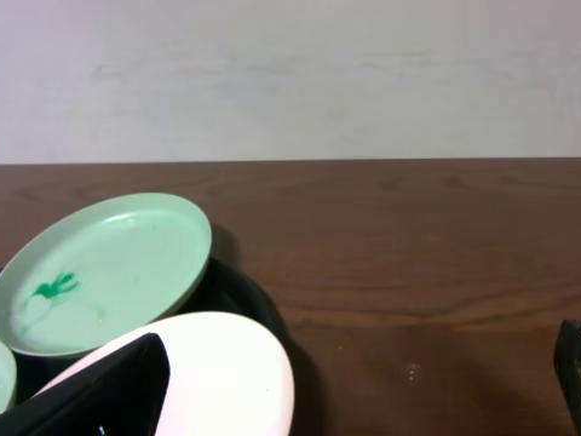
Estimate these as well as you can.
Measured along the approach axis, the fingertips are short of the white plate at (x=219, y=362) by 5 in.
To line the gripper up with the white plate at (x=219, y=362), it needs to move 4 in to the left.
